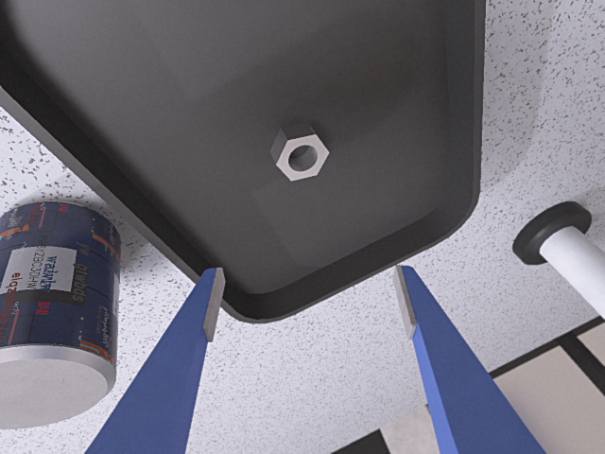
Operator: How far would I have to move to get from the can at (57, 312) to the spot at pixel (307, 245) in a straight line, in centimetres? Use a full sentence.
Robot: The can at (57, 312) and the spot at pixel (307, 245) sit about 19.9 cm from each other.
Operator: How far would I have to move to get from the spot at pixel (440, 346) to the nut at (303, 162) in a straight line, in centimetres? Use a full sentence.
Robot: The spot at pixel (440, 346) and the nut at (303, 162) sit about 18.0 cm from each other.
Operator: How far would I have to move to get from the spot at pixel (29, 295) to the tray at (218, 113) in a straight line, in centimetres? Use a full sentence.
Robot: The spot at pixel (29, 295) and the tray at (218, 113) sit about 13.8 cm from each other.
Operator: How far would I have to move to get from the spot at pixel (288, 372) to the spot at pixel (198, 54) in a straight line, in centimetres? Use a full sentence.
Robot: The spot at pixel (288, 372) and the spot at pixel (198, 54) sit about 41.6 cm from each other.
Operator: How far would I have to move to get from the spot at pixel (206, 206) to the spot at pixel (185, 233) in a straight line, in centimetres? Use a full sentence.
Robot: The spot at pixel (206, 206) and the spot at pixel (185, 233) sit about 2.9 cm from each other.
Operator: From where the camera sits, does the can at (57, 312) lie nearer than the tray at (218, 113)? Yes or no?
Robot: yes
